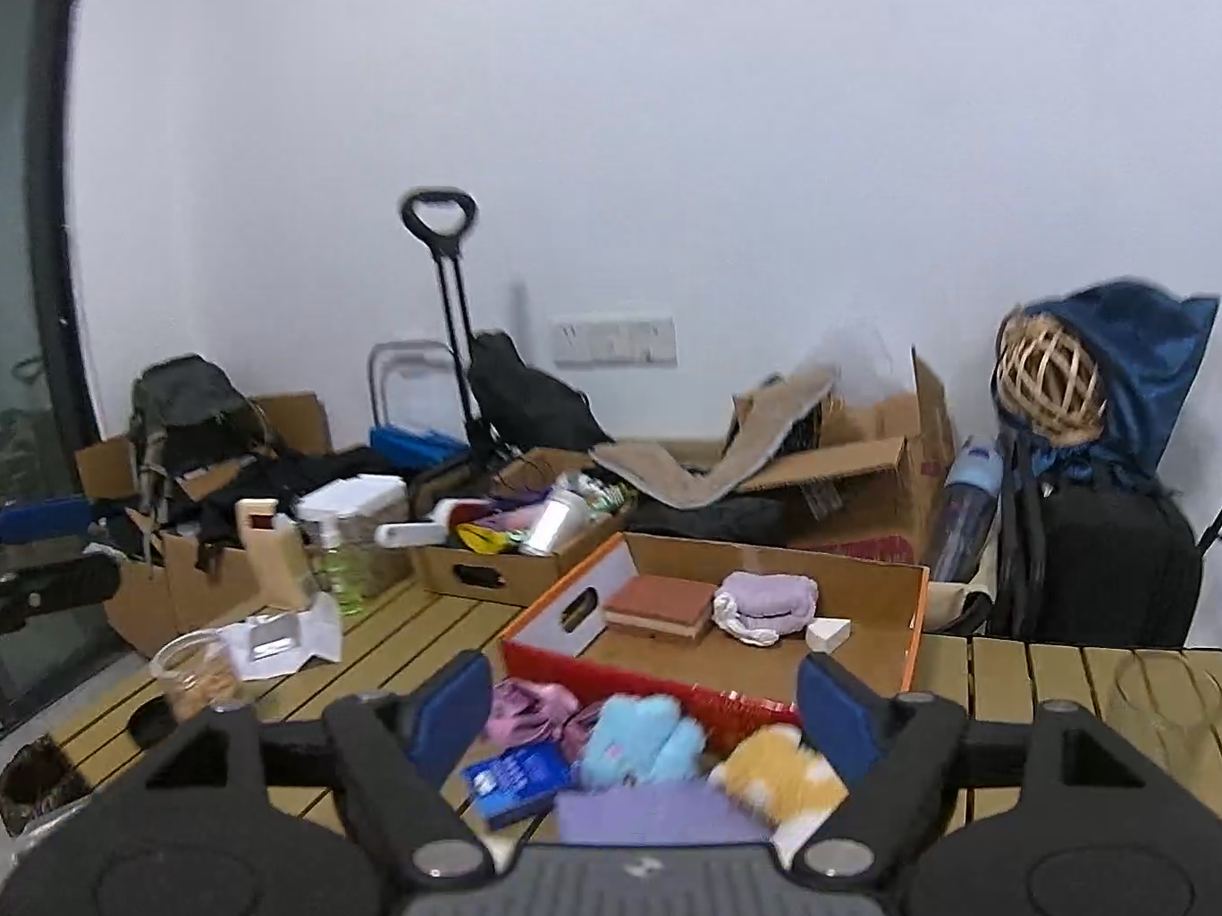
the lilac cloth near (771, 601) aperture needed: 2 inches
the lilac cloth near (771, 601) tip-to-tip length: 3 inches
